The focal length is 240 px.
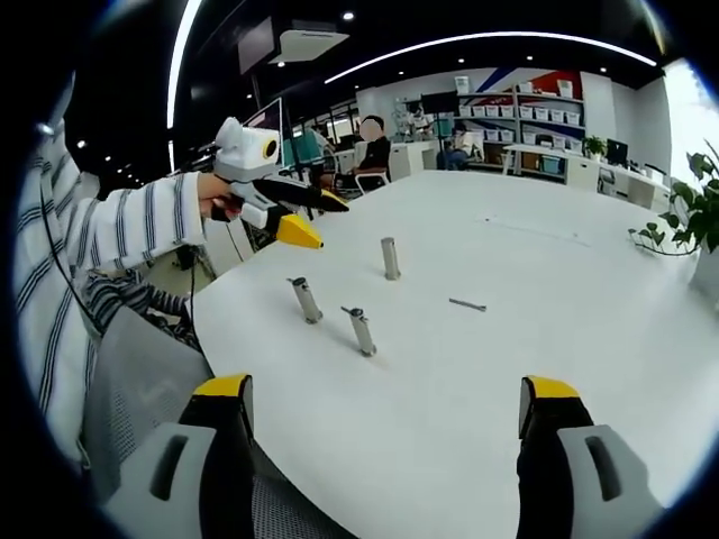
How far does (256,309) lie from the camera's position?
0.368m

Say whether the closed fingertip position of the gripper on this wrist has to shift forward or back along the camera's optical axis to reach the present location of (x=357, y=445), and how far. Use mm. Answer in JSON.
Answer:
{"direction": "forward", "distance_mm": 44}

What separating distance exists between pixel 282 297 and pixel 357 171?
6.794ft

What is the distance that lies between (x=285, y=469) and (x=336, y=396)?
9.5cm

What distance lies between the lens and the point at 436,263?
0.389 m

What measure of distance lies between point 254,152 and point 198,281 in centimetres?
285.5

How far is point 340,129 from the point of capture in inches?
202.78

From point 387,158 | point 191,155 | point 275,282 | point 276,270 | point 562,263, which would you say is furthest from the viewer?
point 191,155

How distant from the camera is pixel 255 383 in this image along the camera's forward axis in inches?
9.44

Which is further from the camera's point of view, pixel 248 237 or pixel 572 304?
pixel 248 237

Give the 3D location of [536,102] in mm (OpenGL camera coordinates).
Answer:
(3423, 3631, -3094)

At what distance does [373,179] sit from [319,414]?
225.2 centimetres

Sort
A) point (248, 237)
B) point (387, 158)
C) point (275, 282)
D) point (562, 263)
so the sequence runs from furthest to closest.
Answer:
point (387, 158) > point (248, 237) > point (275, 282) > point (562, 263)

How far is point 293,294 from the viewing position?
386 mm

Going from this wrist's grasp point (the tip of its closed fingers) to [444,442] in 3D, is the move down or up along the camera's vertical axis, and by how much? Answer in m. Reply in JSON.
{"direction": "down", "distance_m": 0.080}

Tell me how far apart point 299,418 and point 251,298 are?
27.3 centimetres

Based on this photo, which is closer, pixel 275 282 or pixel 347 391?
pixel 347 391

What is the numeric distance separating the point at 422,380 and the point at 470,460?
0.320ft

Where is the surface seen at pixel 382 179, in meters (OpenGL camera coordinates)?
(0.083, 0.922, -2.158)

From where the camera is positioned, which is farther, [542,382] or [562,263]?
[562,263]

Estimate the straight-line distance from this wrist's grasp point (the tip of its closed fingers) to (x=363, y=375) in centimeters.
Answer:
11.9

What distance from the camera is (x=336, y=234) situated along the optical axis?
576 millimetres

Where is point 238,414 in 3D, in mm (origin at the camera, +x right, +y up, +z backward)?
(-49, -51, -65)

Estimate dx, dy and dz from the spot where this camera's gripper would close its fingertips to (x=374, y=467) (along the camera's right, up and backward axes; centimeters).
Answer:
(-0.3, -9.8, -2.4)

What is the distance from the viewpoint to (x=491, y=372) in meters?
0.206

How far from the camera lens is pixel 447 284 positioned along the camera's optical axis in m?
0.339

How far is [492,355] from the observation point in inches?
8.73
